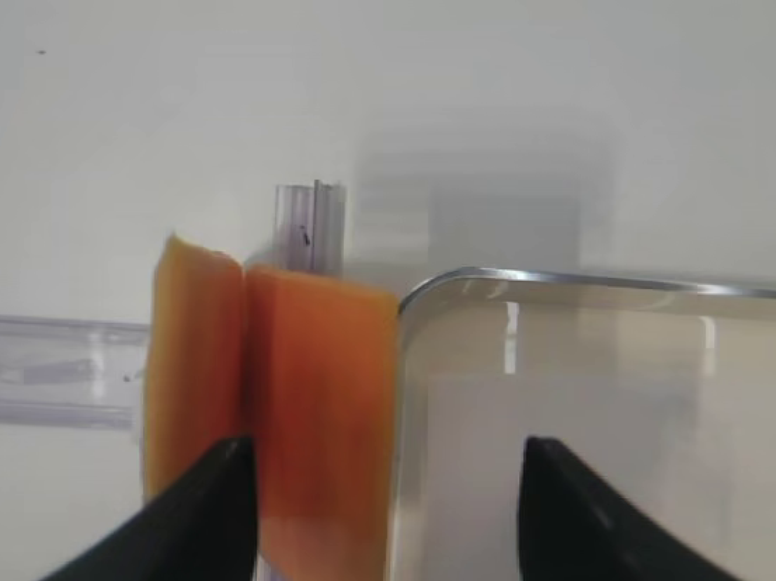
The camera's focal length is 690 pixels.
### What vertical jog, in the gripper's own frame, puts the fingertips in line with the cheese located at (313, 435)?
down 2.3 centimeters

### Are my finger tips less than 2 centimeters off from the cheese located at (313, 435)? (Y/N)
N

